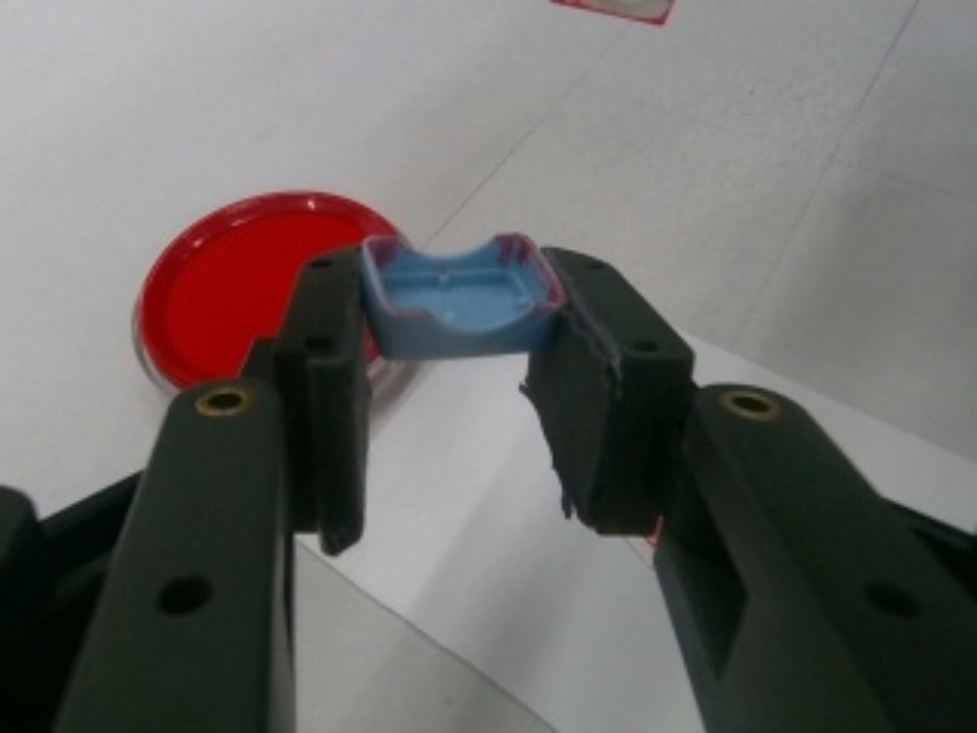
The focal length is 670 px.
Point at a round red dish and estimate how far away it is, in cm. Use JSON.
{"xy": [224, 276], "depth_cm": 18.9}
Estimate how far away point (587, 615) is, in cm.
13.9
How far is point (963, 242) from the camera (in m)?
0.190
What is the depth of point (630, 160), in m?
0.223
